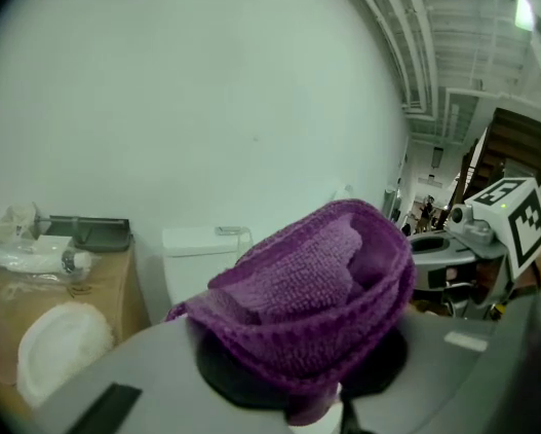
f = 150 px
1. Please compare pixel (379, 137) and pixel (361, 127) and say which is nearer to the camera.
Pixel (361, 127).
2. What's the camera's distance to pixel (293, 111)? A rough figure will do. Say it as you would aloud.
Sixty-five centimetres.
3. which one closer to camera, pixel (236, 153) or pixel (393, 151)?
Pixel (236, 153).
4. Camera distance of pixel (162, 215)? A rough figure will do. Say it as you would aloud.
Forty-nine centimetres.
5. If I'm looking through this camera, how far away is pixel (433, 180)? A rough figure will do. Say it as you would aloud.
Two hundred seventy-seven centimetres.
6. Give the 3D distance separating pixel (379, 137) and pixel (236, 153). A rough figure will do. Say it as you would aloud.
One hundred fifty-six centimetres.
